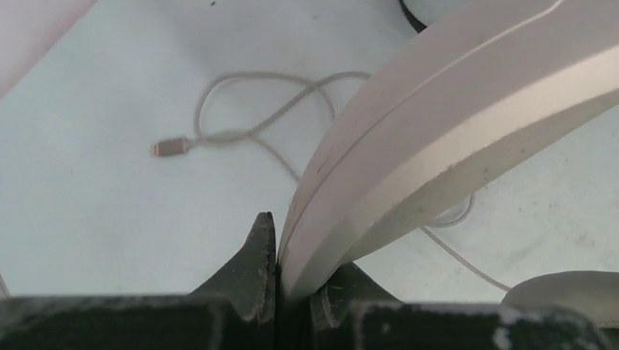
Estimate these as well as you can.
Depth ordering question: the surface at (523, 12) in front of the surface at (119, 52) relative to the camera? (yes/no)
Yes.

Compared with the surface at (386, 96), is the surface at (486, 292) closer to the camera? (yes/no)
No.

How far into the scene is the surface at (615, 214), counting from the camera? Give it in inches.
14.2 in.

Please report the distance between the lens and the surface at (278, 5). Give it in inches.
18.8 in.

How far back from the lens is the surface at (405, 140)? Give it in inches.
2.7 in.

